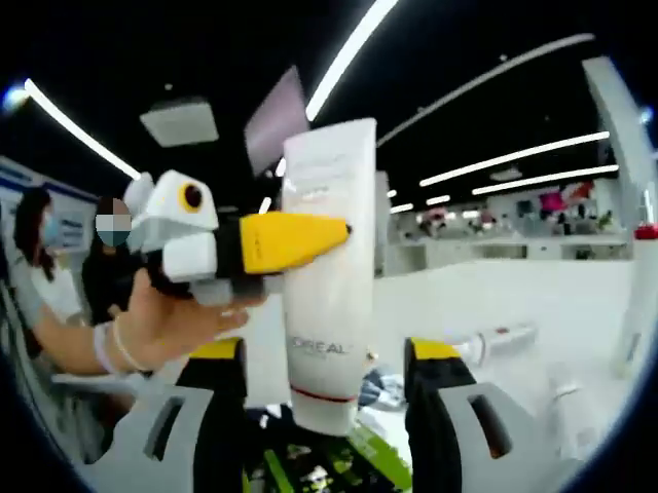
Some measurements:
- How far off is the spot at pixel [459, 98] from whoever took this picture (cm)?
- That's 205.9 cm.
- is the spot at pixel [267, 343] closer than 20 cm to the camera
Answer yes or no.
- no
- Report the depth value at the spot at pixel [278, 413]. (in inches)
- It's roughly 5.2 in from the lens.
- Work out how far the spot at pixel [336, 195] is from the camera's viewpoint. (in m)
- That's 0.101 m.
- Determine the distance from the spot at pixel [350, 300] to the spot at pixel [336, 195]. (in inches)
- They're about 1.9 in apart.
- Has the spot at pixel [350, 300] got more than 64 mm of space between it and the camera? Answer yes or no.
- yes
